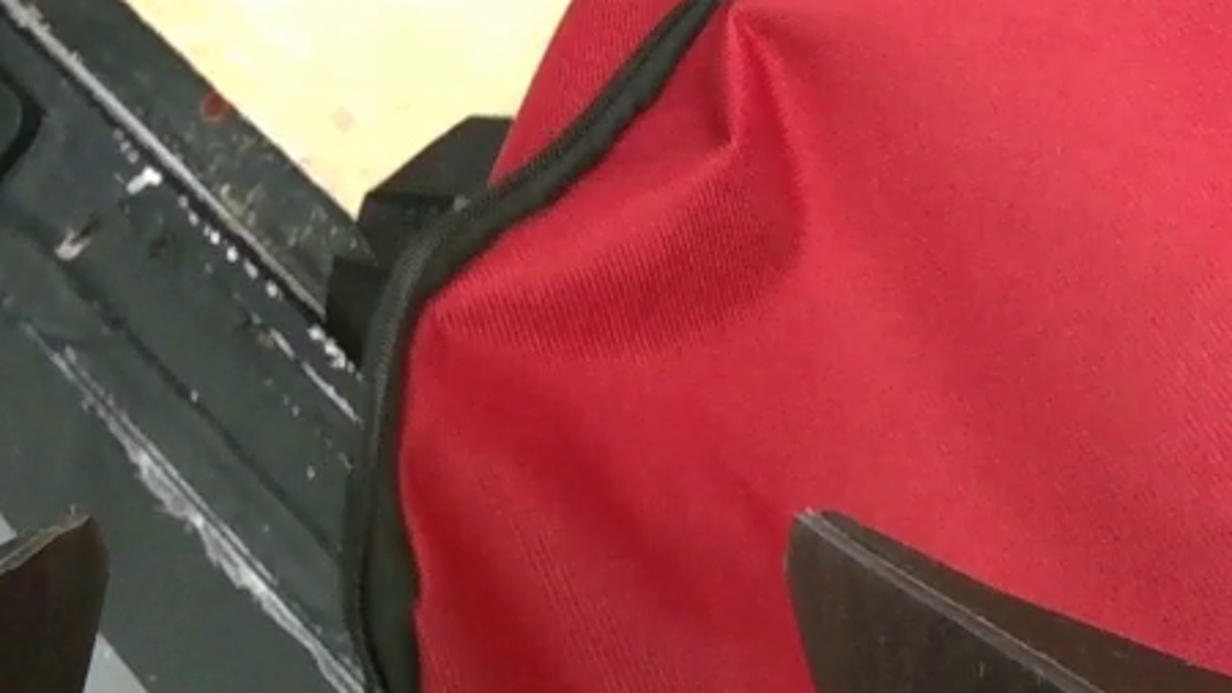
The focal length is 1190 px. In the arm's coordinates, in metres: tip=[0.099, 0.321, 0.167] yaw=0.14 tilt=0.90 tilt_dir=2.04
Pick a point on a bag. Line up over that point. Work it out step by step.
Bag: at (1028, 234)
Spot straight below the gripper: (610, 469)
Offset right in the picture ~ 0.072 m
Offset up in the picture ~ 0.041 m
Picture right, in the arm's axes = (cos(yaw), sin(yaw)) = (cos(0.14), sin(0.14)) = (0.990, 0.140)
Picture up, in the arm's axes = (-sin(yaw), cos(yaw)) = (-0.140, 0.990)
Move = offset right * picture right + offset up * picture up = 0.072 * (0.990, 0.140) + 0.041 * (-0.140, 0.990) = (0.066, 0.051) m
New position = tip + move = (0.099, 0.321) + (0.066, 0.051) = (0.165, 0.372) m
Distance to move = sqrt(0.066**2 + 0.051**2) = 0.083 m
Lined up already (within 0.02 m)? 0.083 >= 0.02, so no
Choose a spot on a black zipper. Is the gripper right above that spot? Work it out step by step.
Black zipper: at (381, 579)
Spot straight below the gripper: (610, 469)
Offset right in the picture ~ -0.048 m
Offset up in the picture ~ -0.023 m
Picture right, in the arm's axes = (cos(yaw), sin(yaw)) = (cos(0.14), sin(0.14)) = (0.990, 0.140)
Picture up, in the arm's axes = (-sin(yaw), cos(yaw)) = (-0.140, 0.990)
Move = offset right * picture right + offset up * picture up = -0.048 * (0.990, 0.140) + (-0.023) * (-0.140, 0.990) = (-0.044, -0.029) m
New position = tip + move = (0.099, 0.321) + (-0.044, -0.029) = (0.055, 0.292) m
Distance to move = sqrt((-0.044)**2 + (-0.029)**2) = 0.053 m
Lined up (within 0.02 m)? 0.053 >= 0.02, so no
